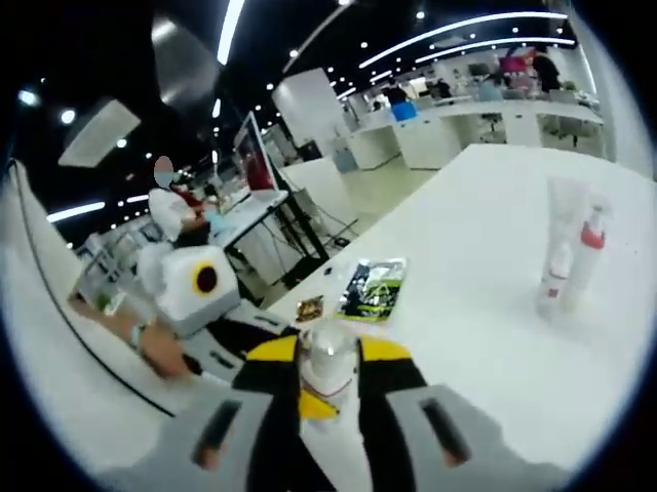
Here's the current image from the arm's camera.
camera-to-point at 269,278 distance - 189 cm
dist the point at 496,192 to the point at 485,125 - 369 cm
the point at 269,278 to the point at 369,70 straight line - 542 cm
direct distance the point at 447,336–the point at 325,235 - 194 cm
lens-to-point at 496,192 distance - 45 cm
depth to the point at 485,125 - 262 cm
